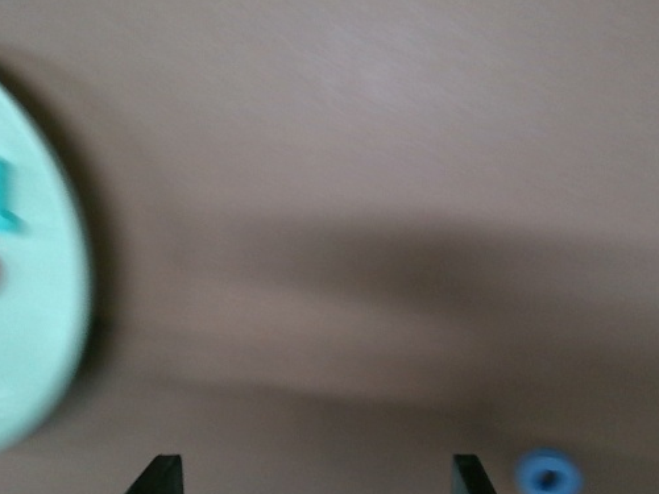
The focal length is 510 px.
How far back from the lens is point <558, 329>?
A) 21.2 centimetres
B) 31.5 centimetres
Answer:
A
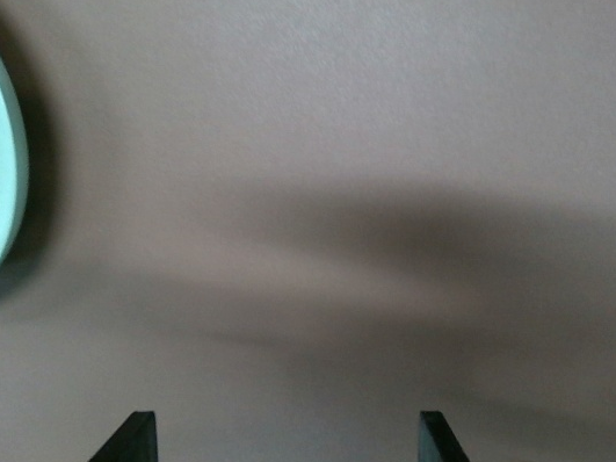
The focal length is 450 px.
How far back from the lens is point <464, 148>?
A) 19.8 centimetres
B) 39.0 centimetres
Answer:
A
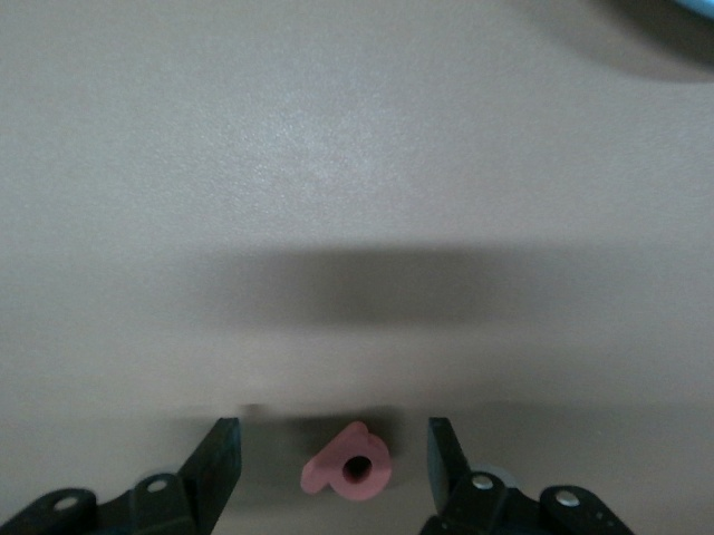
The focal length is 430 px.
How far back from the lens is point <572, 262>?
A) 29.7 centimetres
B) 16.0 centimetres
Answer:
B
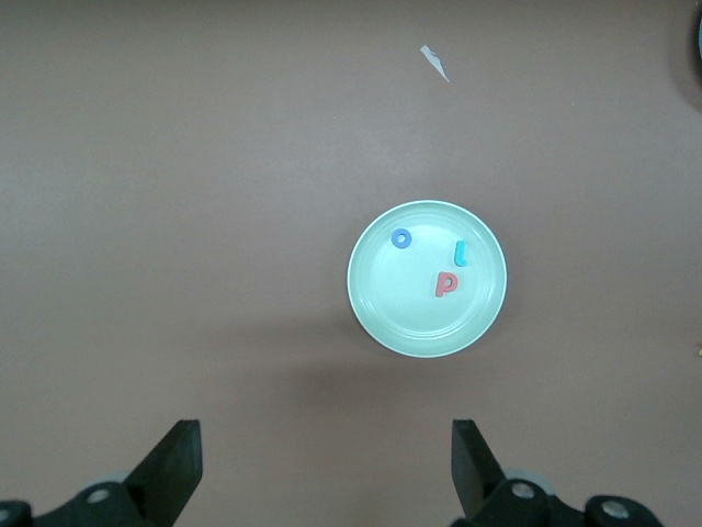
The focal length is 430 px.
How far back from the lens is point <262, 260>?
A) 28.5 centimetres
B) 14.7 centimetres
C) 55.6 centimetres
Answer:
C
